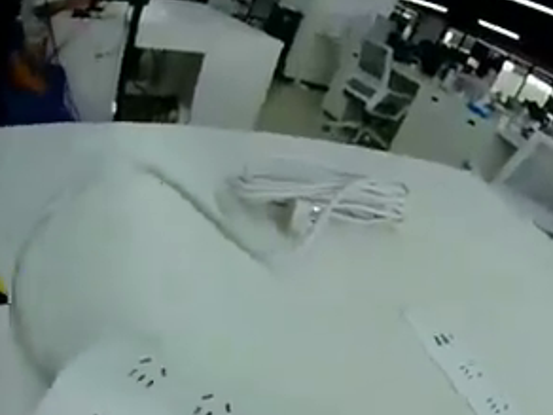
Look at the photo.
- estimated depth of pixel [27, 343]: 24 centimetres
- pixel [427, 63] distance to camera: 419 centimetres
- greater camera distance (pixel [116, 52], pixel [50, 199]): pixel [116, 52]
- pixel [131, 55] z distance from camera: 160 centimetres
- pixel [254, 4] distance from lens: 495 centimetres
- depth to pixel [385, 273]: 43 centimetres
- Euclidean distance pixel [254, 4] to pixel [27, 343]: 550 centimetres
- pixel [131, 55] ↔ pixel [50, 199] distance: 144 centimetres
